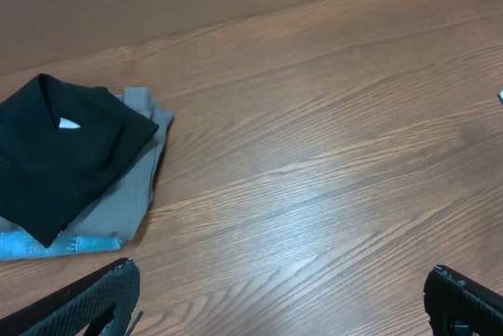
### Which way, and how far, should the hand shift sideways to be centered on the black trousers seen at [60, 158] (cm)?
left: 30.1 cm

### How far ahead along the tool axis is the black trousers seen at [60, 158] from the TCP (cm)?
around 29.5 cm

